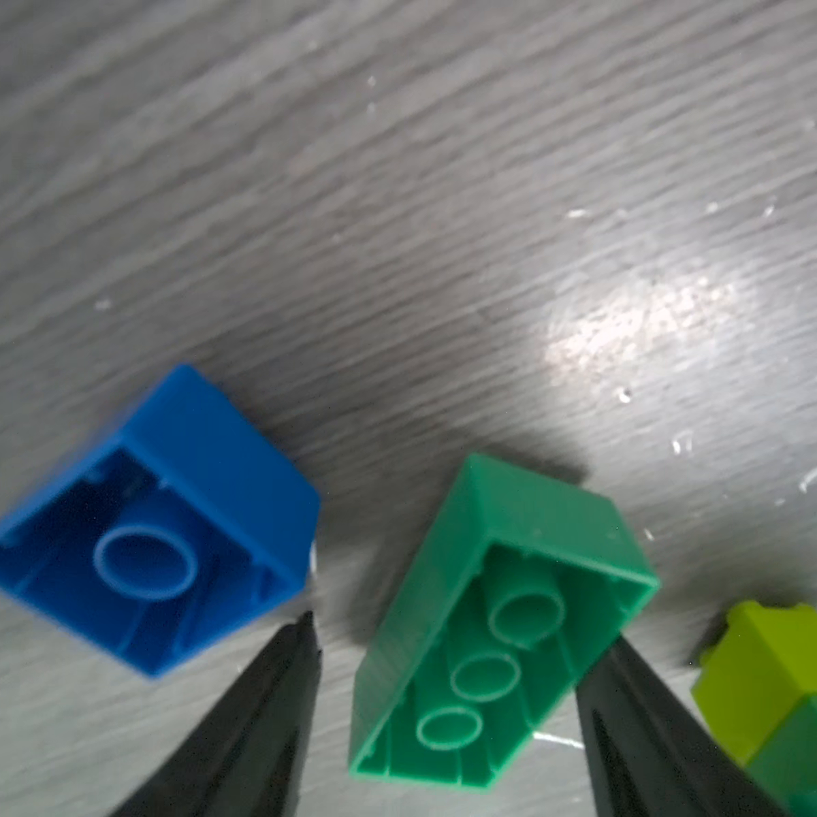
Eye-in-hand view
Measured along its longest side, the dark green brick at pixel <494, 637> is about 6 cm.
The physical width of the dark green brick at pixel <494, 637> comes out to 3 cm.
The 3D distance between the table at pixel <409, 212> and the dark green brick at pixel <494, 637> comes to 7 cm.
